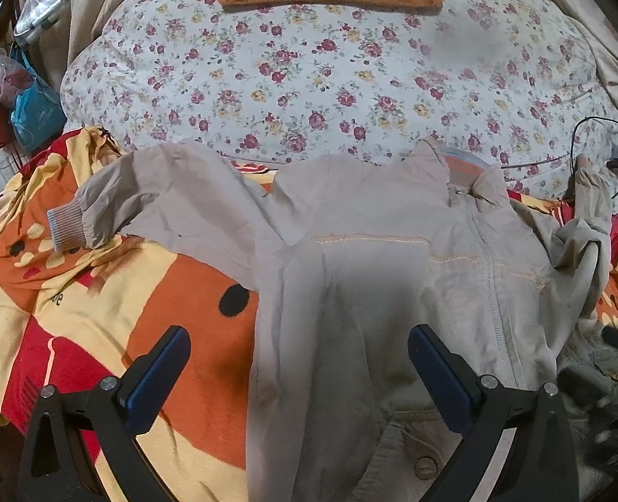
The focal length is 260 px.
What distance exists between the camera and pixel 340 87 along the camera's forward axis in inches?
13.38

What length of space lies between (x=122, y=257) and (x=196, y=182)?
4.89 inches

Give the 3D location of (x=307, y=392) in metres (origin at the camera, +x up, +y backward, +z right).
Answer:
(-0.080, -0.131, 0.000)

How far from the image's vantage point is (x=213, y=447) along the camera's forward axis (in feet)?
0.41

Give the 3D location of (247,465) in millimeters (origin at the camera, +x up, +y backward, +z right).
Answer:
(-131, -114, -36)

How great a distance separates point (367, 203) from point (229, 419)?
0.760ft

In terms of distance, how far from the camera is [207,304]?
204mm

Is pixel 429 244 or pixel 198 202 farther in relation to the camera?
pixel 198 202

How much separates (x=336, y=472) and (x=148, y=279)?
0.23 meters

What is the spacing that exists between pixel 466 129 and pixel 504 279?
0.862 feet

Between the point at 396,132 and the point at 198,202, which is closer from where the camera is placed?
the point at 198,202

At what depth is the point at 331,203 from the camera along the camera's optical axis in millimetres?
259

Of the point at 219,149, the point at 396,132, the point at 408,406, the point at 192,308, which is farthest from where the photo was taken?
the point at 219,149

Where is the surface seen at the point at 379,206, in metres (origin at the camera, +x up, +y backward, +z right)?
(0.046, -0.260, 0.073)

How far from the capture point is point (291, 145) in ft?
1.24

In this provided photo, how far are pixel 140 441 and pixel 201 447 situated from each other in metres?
0.05

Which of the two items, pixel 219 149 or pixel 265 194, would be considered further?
pixel 219 149

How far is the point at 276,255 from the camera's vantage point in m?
0.20

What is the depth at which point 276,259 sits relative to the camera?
0.19 metres

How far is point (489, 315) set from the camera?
172 millimetres

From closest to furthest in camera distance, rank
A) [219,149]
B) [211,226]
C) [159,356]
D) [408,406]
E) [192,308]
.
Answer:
[159,356] < [408,406] < [192,308] < [211,226] < [219,149]

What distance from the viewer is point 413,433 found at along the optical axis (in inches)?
4.53

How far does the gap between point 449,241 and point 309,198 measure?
0.15 metres
